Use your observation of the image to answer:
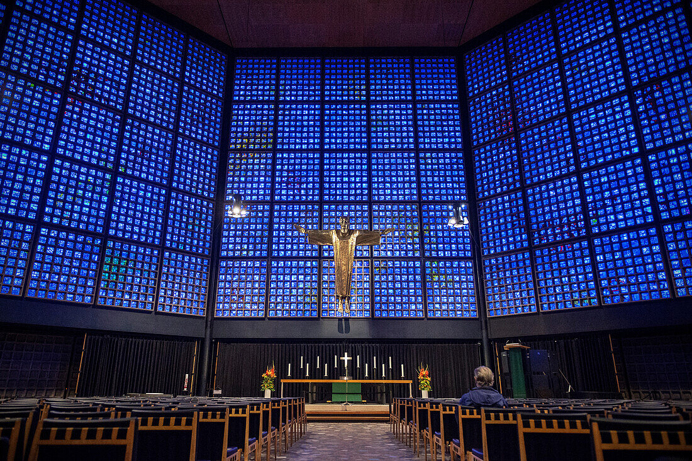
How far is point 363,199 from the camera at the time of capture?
1759 cm

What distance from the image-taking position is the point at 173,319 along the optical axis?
15203mm

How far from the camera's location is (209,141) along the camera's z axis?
17672 millimetres

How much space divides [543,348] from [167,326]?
13.4m

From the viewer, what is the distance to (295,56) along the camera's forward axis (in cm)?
1992

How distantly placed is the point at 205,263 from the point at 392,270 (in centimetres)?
738

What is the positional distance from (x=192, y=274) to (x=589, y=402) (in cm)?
1370

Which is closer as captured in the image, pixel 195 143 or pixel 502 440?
pixel 502 440

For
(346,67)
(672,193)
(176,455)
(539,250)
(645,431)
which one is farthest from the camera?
(346,67)

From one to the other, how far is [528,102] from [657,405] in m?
14.3

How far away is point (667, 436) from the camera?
7.52 ft

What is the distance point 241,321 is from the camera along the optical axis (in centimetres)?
1611

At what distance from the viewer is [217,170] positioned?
17656 mm

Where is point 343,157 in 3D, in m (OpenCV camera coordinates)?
(-0.12, -3.15, 18.20)

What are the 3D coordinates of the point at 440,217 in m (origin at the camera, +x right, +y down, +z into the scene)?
(3.90, -0.54, 17.38)

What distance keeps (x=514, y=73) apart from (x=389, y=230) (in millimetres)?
9106

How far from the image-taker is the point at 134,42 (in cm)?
1642

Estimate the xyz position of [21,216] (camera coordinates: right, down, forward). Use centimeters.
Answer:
(-983, -44, 1279)

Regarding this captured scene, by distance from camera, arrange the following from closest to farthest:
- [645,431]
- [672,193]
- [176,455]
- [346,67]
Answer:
[645,431]
[176,455]
[672,193]
[346,67]

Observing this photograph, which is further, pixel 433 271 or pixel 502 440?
pixel 433 271

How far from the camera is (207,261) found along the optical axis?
653 inches

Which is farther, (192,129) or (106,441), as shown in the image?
(192,129)

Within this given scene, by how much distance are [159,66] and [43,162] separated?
6.04m
